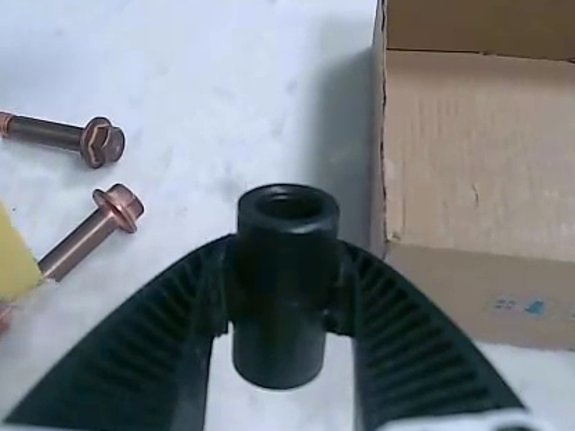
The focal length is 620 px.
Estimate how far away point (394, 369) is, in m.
0.093
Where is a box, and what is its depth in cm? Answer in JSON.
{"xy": [507, 305], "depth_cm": 17.5}
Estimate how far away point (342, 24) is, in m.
0.296
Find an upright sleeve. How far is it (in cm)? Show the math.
Location: (285, 311)
Edges: (279, 183), (293, 387)
Apparent span = sqrt((293 - 279)^2 + (387 - 183)^2) = 204 px
True span ≈ 4.2 cm
Distance from the camera = focal length * true span / apparent span = 620 * 4.2 / 204 = 12.8 cm
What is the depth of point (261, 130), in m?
0.251
